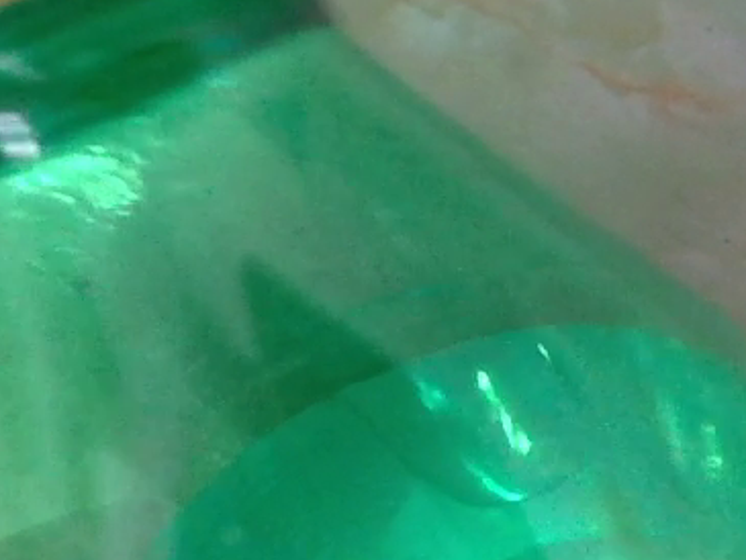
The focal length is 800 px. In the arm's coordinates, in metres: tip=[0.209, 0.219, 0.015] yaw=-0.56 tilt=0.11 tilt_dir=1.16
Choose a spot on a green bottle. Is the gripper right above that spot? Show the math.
Green bottle: at (332, 424)
Spot straight below the gripper: (490, 531)
Offset right in the picture ≈ -0.015 m
Offset up in the picture ≈ 0.019 m
Picture right, in the arm's axes = (cos(yaw), sin(yaw)) = (cos(-0.56), sin(-0.56)) = (0.847, -0.531)
Picture up, in the arm's axes = (-sin(yaw), cos(yaw)) = (0.531, 0.847)
Move = offset right * picture right + offset up * picture up = -0.015 * (0.847, -0.531) + 0.019 * (0.531, 0.847) = (-0.003, 0.024) m
New position = tip + move = (0.209, 0.219) + (-0.003, 0.024) = (0.206, 0.243) m
Distance to move = sqrt((-0.003)^2 + 0.024^2) = 0.024 m
Lined up (within 0.02 m)? 0.024 >= 0.02, so no
